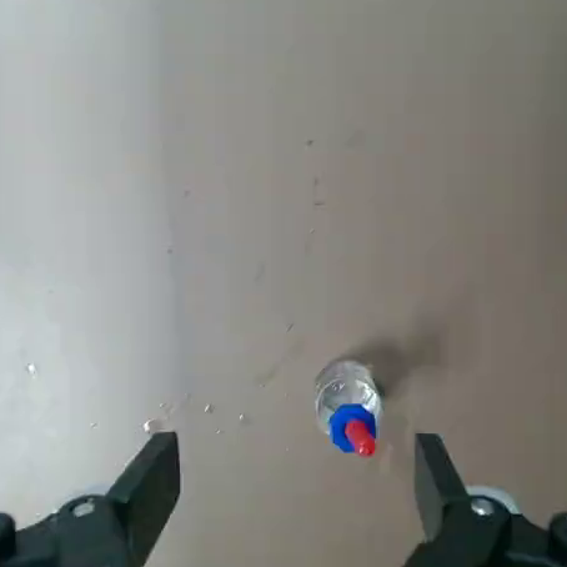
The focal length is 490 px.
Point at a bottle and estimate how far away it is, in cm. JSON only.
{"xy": [347, 404], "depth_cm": 36.7}
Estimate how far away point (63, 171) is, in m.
0.43
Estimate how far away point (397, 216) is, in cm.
44.9
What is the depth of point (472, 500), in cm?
10.2
